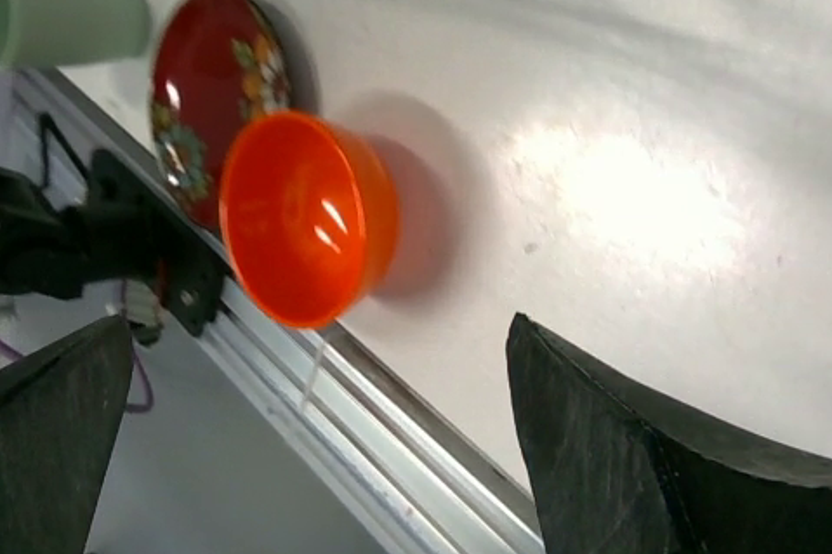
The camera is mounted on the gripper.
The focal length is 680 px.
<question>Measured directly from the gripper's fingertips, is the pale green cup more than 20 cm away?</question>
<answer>yes</answer>
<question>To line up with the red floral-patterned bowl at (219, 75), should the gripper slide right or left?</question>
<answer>left</answer>
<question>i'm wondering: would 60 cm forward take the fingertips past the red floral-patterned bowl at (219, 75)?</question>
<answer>yes</answer>
